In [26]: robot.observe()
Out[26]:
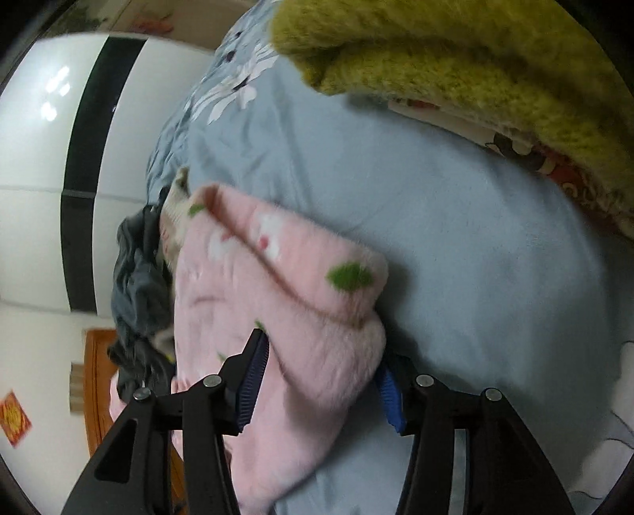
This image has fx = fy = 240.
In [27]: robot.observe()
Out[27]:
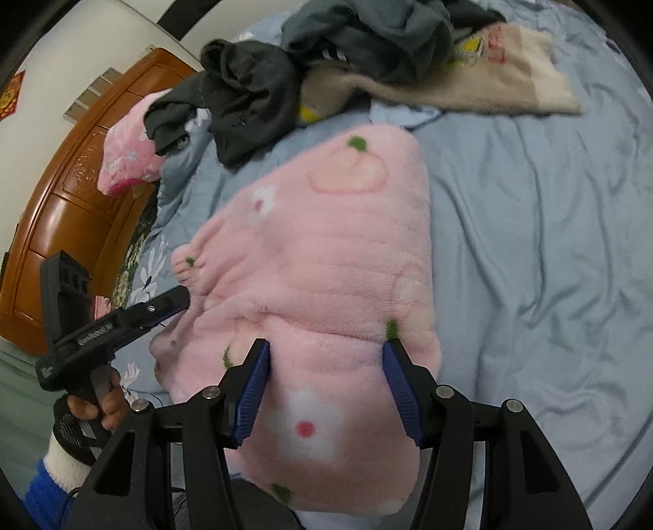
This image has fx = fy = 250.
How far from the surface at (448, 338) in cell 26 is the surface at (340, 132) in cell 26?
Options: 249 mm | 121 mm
121 mm
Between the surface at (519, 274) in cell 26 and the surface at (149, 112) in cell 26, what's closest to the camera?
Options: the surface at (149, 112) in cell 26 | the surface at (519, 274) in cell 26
the surface at (519, 274) in cell 26
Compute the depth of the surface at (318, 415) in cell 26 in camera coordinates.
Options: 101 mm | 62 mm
101 mm
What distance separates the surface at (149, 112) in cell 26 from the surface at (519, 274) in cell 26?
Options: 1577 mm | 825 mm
1577 mm
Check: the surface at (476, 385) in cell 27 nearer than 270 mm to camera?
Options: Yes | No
Yes
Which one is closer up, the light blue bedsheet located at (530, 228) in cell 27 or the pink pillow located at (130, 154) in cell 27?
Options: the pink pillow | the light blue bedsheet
the light blue bedsheet
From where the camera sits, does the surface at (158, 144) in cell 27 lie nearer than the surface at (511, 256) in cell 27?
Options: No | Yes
No
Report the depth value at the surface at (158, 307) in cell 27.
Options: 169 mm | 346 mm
169 mm
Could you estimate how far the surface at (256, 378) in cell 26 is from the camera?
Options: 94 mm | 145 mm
94 mm
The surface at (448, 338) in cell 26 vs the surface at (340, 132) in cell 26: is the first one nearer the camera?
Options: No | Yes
Yes
